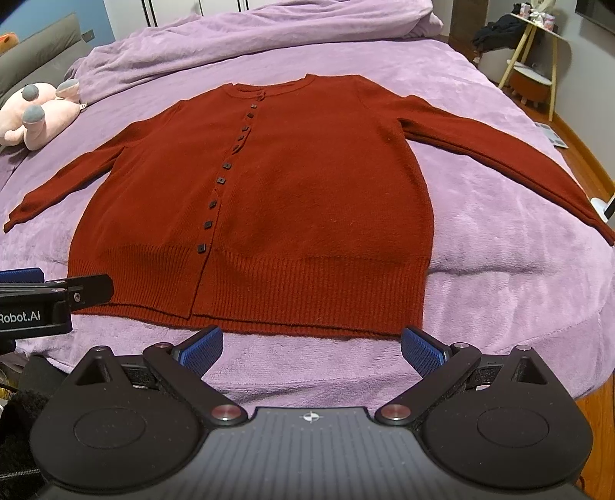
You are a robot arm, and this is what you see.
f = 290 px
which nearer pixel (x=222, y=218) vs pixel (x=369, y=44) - pixel (x=222, y=218)
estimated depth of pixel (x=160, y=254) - 27.2 centimetres
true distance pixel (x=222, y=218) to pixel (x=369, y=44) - 76.3 centimetres
